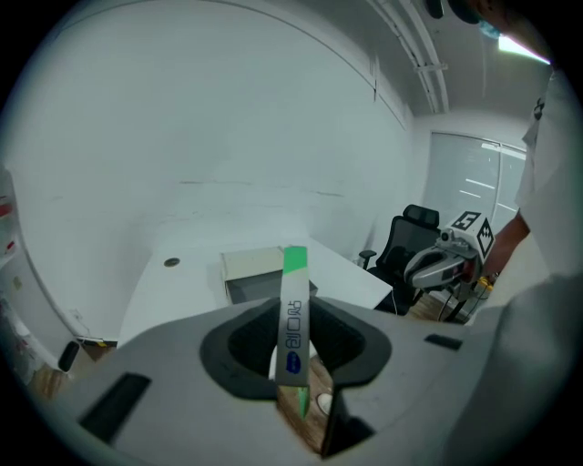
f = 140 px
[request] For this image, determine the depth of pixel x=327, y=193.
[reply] 0.859 metres
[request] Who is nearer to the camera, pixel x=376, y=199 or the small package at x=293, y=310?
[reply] The small package at x=293, y=310
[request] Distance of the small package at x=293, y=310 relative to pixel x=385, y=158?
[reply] 1.563 metres
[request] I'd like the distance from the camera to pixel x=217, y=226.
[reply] 0.582 metres
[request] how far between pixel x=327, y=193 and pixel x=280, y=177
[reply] 0.350 metres
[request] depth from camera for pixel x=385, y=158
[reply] 1.103 metres
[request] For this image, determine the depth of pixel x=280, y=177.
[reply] 0.663 metres
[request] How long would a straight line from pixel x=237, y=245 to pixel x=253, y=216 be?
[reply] 0.165 metres
